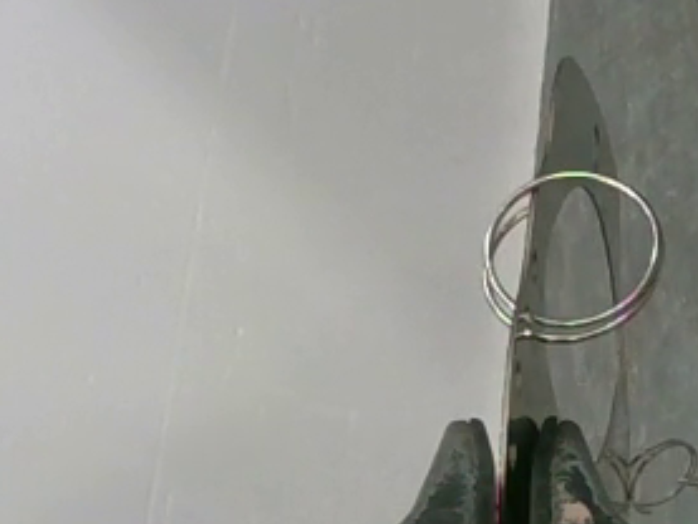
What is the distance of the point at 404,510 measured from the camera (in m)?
0.77

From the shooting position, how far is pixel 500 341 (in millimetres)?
818

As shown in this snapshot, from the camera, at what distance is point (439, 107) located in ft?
2.75

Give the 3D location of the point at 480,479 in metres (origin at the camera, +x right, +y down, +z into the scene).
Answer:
(0.015, 0.024, 0.120)

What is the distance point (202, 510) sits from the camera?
2.384 ft

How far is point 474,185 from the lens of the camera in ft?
2.74

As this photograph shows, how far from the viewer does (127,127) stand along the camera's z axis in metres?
0.76

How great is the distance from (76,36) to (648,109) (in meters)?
0.38

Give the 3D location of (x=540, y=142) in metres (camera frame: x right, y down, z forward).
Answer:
(0.153, -0.094, 0.850)

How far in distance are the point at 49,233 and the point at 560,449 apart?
639mm

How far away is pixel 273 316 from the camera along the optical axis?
767 mm

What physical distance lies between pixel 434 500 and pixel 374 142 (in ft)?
2.33

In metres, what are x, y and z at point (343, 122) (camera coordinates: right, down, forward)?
(0.000, -0.101, 0.811)

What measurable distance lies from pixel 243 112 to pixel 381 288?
0.513 ft

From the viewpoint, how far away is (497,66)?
86.2 cm

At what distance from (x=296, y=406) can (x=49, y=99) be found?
25.5 centimetres

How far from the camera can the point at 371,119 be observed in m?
0.82

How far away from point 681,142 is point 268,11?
32.0 cm
